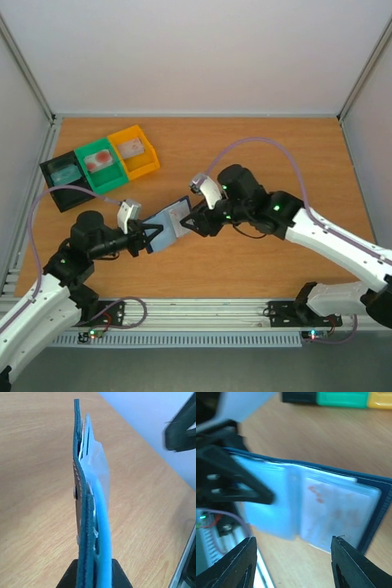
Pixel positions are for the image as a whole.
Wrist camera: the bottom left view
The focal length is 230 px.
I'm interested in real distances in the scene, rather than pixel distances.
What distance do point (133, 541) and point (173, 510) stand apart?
0.204 m

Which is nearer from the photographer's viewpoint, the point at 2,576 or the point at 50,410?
the point at 2,576

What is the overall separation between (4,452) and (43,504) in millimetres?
111

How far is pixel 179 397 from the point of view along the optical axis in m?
0.674

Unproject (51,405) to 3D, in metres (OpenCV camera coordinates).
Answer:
(-0.113, -0.204, 0.542)

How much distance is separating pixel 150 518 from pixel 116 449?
0.674ft

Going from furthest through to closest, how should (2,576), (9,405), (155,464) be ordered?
(155,464)
(9,405)
(2,576)

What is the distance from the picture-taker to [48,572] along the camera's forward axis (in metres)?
0.281

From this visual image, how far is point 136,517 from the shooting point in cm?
45.4

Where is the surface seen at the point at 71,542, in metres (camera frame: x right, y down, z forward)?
(-0.039, 0.077, 0.328)

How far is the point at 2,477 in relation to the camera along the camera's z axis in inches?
13.05

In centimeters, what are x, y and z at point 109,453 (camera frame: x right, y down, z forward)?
(2.8, -9.1, 55.7)

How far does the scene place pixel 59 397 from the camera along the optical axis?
59.3 centimetres

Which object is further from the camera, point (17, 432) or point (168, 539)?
point (168, 539)

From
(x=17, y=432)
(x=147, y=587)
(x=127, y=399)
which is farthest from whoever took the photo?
(x=127, y=399)

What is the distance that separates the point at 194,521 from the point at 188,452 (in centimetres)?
24.6

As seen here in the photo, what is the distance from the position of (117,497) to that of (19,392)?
321 millimetres

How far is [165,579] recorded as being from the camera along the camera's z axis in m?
0.391

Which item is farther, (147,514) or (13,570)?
(147,514)

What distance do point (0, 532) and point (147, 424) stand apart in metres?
0.611

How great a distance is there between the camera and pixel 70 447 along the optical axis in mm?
477

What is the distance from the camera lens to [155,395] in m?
0.706

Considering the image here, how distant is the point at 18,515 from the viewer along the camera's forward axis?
0.307m
